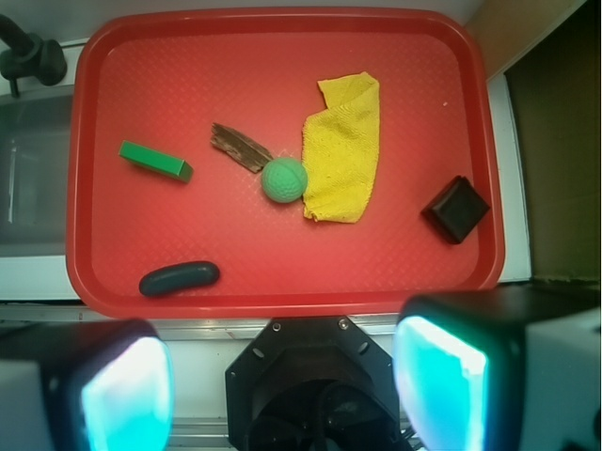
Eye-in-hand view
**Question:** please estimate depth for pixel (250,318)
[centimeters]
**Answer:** 28.1 cm

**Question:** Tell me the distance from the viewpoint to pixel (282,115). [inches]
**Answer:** 12.3 in

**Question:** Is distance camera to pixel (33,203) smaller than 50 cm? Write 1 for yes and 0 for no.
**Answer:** 1

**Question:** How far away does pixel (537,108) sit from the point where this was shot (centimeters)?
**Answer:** 28.6 cm

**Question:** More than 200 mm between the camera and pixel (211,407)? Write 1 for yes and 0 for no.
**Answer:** 1

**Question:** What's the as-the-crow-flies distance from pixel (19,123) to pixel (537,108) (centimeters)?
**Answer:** 54.9 cm

